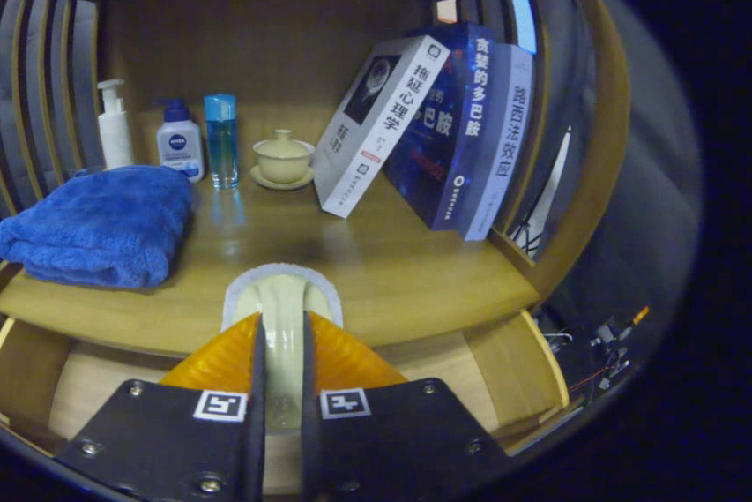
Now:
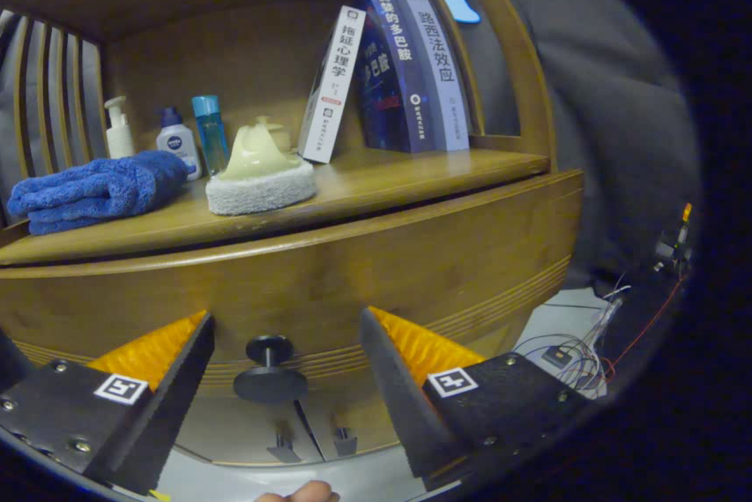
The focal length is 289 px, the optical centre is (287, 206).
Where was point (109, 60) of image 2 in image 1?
[109, 19]
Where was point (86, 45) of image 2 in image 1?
[81, 6]
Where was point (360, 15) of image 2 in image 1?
[442, 54]
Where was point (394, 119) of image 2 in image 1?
[427, 184]
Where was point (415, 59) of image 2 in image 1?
[481, 138]
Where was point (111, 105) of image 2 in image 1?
[106, 87]
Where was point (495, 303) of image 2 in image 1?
hidden
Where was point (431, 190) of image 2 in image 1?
[430, 339]
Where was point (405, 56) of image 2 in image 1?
[473, 130]
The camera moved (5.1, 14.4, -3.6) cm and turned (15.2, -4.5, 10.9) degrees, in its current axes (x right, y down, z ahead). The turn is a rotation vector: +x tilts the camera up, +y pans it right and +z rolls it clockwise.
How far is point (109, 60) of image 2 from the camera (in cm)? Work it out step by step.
Same point in image 1: (109, 19)
Lens distortion: too large to triangulate
Estimated depth ≈ 42.6 cm
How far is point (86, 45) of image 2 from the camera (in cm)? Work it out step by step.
Same point in image 1: (81, 6)
Lens distortion: too large to triangulate
Estimated depth ≈ 36.1 cm
